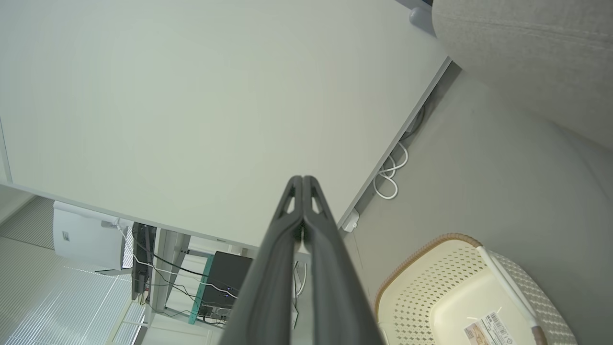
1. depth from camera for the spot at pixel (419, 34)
61.5 cm
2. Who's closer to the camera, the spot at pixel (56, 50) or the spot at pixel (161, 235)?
The spot at pixel (56, 50)
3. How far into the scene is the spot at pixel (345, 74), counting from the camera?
65.5 cm
